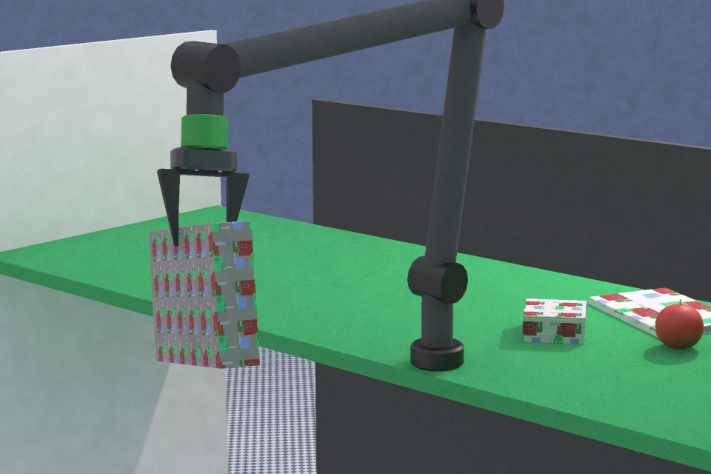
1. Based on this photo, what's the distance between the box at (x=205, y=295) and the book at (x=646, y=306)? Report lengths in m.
1.07 m.
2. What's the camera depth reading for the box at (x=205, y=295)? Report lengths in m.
2.02 m.
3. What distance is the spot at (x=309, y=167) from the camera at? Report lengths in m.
5.87 m.
